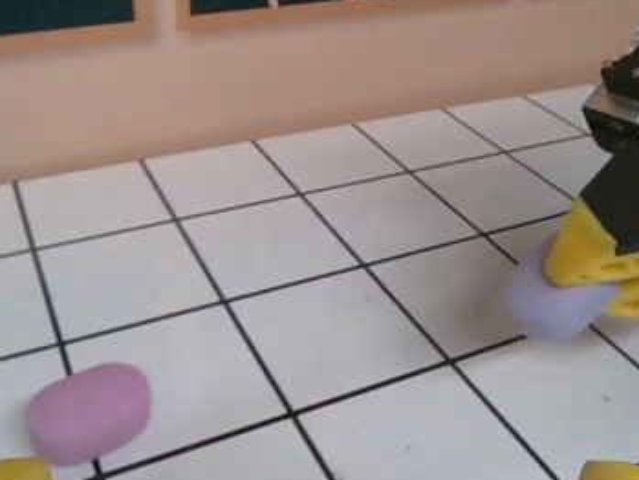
Query: If I drew a straight line from the pink case at [88, 413] to the tiled table at [324, 321], how long would it be? Roughly is fine. Reply in plain English.
Result: The distance is about 155 mm.
Query: Work out how far the tiled table at [324, 321] is from the camera's viewpoint. Roughly is fine. Reply in plain English.
Result: Maybe 441 mm.
Query: is the surface at [52, 327] further away than 900 mm from cam
Result: No
Query: Say the depth of the surface at [605, 30]. Roughly is fine. Reply in plain English.
Result: Roughly 789 mm.
Query: quick q: the pink case at [88, 413] under 400 mm from the cam?
Result: Yes
Query: Using depth, how far is the surface at [6, 380] from the surface at [605, 30]? Roughly is fine. Reply in plain English.
Result: About 696 mm, straight-line.
Query: What's the distance from my viewpoint to the surface at [41, 13]? Roughly is fine. Reply in plain English.
Result: It's 511 mm away.
Query: I'd like the distance from the camera to the surface at [326, 259]. Roughly is fine. Reply in plain English.
Result: Its depth is about 494 mm.
